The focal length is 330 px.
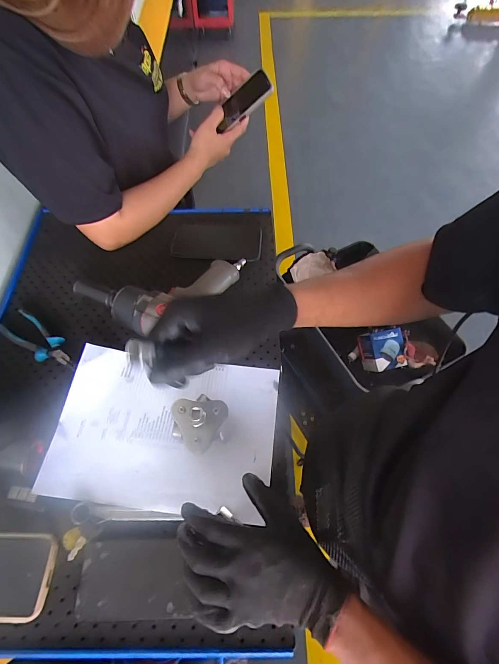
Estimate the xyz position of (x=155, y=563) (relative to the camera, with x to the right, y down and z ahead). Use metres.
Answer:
(-0.111, 0.273, 0.376)

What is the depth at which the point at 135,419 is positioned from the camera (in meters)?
0.462

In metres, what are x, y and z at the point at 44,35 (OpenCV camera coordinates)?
(-0.270, -0.392, 0.443)

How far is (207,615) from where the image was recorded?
313mm

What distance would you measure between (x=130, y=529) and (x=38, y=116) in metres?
0.557

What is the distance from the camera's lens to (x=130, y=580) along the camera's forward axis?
14.43 inches

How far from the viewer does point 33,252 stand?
576 millimetres

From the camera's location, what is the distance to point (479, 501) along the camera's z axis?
0.745 feet

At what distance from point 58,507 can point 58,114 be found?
527 millimetres

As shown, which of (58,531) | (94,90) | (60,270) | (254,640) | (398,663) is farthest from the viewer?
(60,270)

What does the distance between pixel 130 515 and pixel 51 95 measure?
1.845 ft

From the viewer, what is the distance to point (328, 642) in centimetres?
30.8

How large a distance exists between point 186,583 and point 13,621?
0.672ft

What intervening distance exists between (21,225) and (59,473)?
48.3 cm

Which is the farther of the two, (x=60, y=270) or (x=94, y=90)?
(x=60, y=270)

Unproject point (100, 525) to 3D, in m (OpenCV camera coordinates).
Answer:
(-0.183, 0.238, 0.393)

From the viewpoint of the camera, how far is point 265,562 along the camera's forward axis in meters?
0.321

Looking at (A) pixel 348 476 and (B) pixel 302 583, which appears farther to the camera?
(A) pixel 348 476

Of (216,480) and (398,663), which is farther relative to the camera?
(216,480)

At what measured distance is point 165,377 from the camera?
0.954ft

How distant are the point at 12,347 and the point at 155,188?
36.3 centimetres

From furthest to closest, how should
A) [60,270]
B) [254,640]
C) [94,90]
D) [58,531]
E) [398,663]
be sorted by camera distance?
[60,270] > [94,90] > [58,531] > [254,640] > [398,663]

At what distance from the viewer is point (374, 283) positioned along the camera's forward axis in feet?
1.214
